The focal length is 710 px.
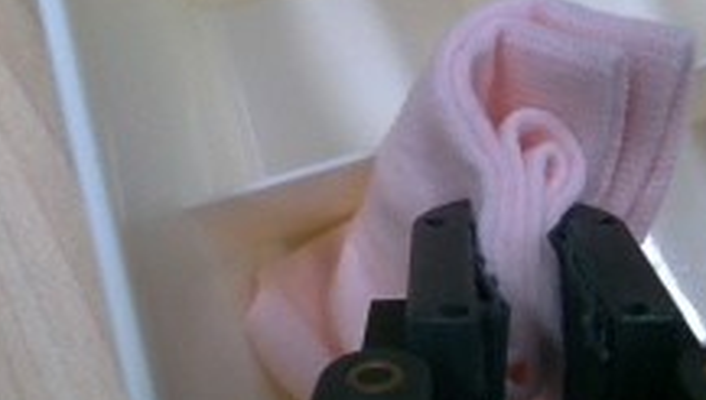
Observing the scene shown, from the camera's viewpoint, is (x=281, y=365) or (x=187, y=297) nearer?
(x=187, y=297)

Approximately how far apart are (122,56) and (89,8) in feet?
0.034

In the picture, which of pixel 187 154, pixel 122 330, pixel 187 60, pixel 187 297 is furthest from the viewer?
pixel 187 60

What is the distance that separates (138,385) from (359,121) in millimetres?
95

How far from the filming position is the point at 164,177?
0.112 m

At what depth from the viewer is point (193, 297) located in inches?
4.33

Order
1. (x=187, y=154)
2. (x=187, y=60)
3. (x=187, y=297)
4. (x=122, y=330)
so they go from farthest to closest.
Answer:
(x=187, y=60), (x=187, y=154), (x=187, y=297), (x=122, y=330)

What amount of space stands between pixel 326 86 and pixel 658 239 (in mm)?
84

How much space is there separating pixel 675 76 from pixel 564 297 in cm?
3.1

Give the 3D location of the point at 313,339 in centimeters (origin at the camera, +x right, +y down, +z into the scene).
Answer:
(-0.7, 2.5, 13.0)

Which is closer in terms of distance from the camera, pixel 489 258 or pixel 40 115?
pixel 489 258

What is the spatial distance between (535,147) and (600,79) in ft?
0.039

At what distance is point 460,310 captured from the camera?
72mm

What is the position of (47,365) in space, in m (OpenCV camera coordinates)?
(-0.064, 0.035, 0.159)

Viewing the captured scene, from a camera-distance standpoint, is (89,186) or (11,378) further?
(11,378)

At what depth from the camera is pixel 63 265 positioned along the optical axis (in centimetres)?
16.3

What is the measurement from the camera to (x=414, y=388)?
64 mm

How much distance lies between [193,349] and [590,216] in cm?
5.8

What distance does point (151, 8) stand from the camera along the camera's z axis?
0.136m

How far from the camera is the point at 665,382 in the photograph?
69 millimetres

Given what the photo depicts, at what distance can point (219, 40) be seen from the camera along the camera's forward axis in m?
0.169

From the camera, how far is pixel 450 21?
167 millimetres

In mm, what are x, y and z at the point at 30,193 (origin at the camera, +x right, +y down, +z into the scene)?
(-70, -1, 167)
